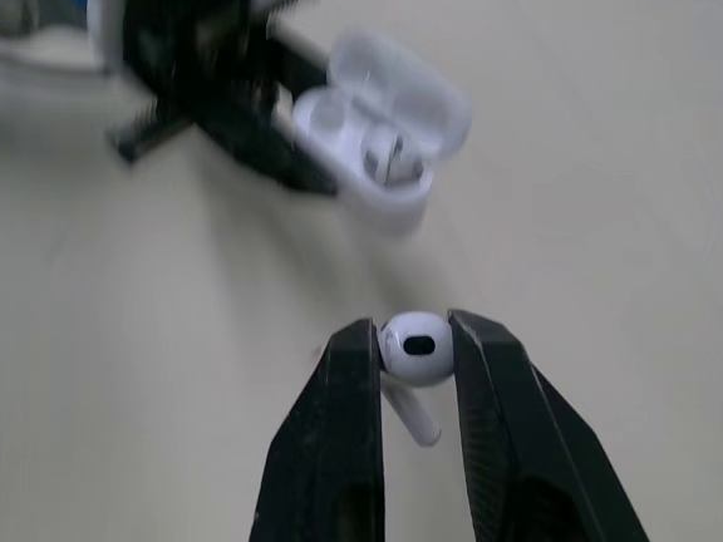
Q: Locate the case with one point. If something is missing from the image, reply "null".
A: (384, 149)
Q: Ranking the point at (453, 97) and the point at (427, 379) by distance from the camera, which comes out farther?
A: The farther one is the point at (453, 97).
